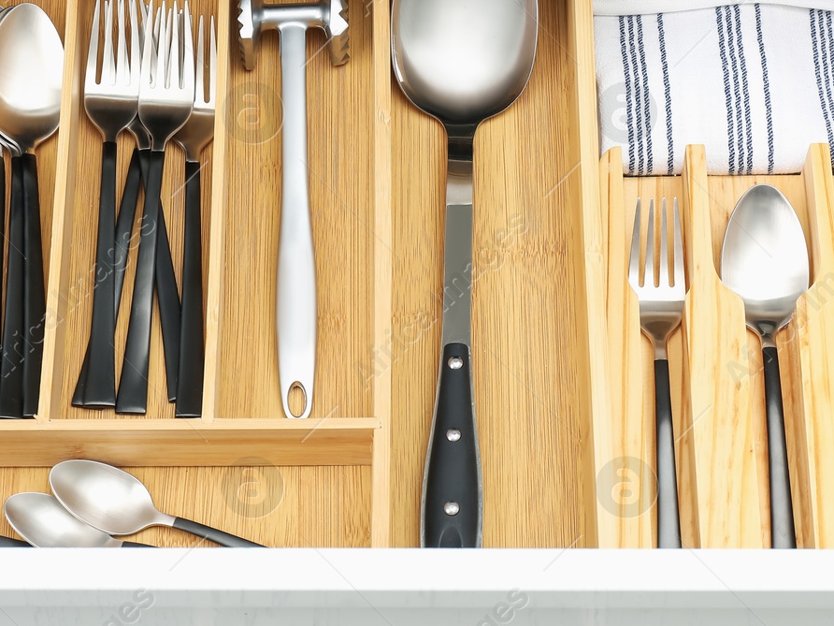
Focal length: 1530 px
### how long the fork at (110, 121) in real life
0.212m

